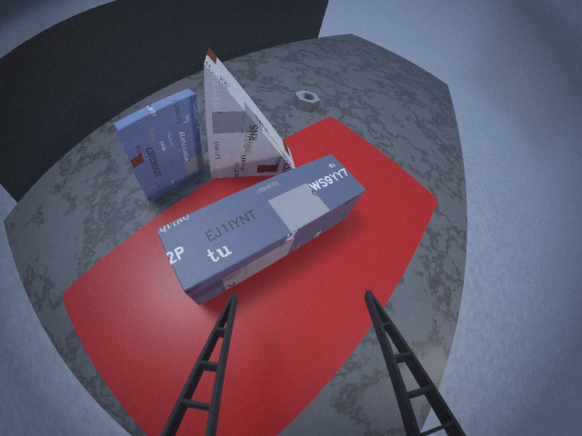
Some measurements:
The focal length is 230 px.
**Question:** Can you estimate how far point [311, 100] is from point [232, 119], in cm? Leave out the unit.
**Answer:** 20.4

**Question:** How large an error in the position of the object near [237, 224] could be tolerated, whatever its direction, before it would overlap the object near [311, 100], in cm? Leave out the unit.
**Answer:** 16.1

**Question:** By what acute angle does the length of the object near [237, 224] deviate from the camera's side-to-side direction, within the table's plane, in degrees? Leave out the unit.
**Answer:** 36

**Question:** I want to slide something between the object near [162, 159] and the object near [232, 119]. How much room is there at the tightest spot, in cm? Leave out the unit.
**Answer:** 0.9

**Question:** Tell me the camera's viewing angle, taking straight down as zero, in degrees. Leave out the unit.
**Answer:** 33

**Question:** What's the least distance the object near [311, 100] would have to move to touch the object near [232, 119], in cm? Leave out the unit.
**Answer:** 10.7

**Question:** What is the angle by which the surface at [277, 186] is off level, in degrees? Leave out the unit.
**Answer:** 0

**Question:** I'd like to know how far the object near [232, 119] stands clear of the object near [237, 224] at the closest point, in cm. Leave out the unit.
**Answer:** 2.5

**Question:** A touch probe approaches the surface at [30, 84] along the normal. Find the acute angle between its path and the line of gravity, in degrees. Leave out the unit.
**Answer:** 90

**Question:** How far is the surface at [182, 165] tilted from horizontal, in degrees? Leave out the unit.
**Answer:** 90

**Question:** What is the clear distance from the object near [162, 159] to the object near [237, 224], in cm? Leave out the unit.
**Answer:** 7.0

